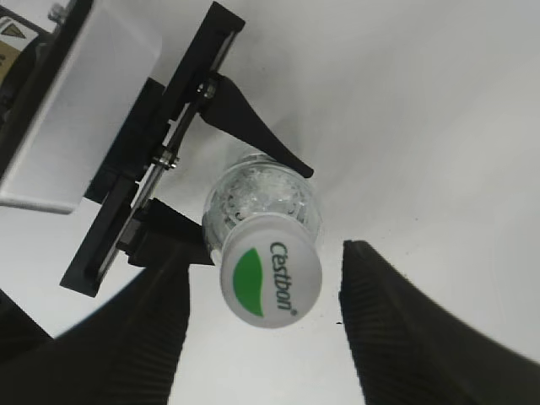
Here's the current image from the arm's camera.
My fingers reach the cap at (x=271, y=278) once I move 0.0 inches right, 0.1 inches down and 0.1 inches forward.
